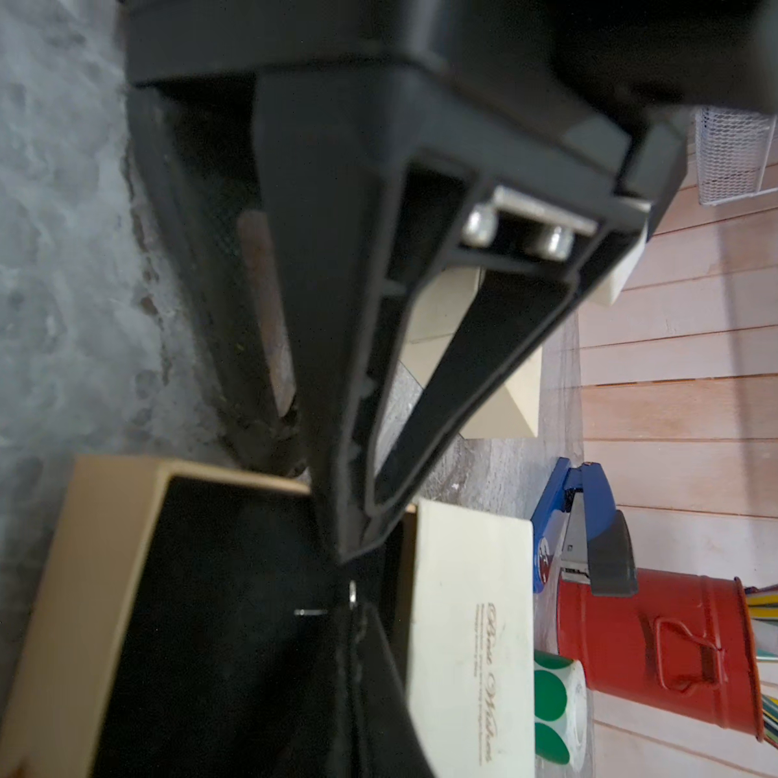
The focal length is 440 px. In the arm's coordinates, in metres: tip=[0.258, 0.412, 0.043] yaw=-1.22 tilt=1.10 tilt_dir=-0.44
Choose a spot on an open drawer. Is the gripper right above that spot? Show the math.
Open drawer: pixel (106, 539)
Spot straight below the gripper: (266, 610)
Offset right in the image ≈ -0.051 m
Offset up in the image ≈ 0.022 m
Image right, in the arm's axes = (cos(yaw), sin(yaw)) = (cos(-1.22), sin(-1.22)) = (0.344, -0.939)
Image up, in the arm's axes = (-sin(yaw), cos(yaw)) = (0.939, 0.344)
Move = offset right × image right + offset up × image up = -0.051 × (0.344, -0.939) + 0.022 × (0.939, 0.344) = (0.003, 0.055) m
Target = tip + move = (0.258, 0.412) + (0.003, 0.055) = (0.261, 0.467) m
Length of the move = √(0.003² + 0.055²) = 0.055 m
Lined up (within 0.02 m)? 0.055 ≥ 0.02, so no
